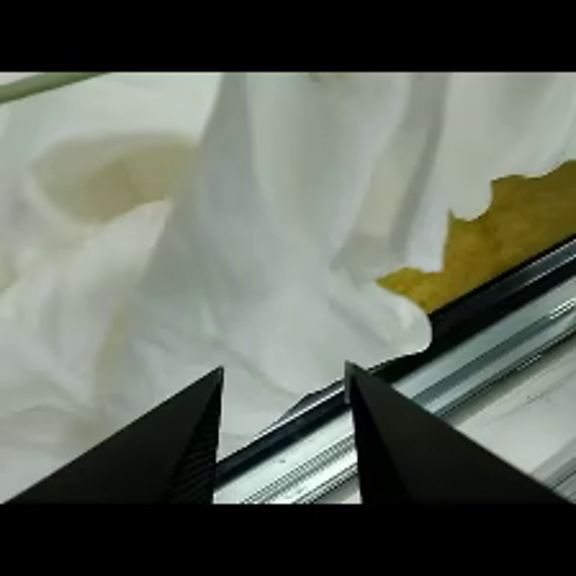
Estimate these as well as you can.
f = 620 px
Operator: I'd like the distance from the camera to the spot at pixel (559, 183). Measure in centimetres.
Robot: Roughly 43.4 centimetres from the viewpoint.
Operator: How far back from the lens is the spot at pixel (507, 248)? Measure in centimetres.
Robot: Roughly 42.2 centimetres.
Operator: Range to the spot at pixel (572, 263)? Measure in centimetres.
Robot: Its depth is about 44.3 centimetres.
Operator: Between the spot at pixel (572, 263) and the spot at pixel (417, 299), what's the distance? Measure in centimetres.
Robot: 13.3 centimetres or so.
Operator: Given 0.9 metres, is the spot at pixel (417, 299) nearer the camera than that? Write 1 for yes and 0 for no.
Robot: 1
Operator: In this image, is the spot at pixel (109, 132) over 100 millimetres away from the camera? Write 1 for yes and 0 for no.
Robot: 1
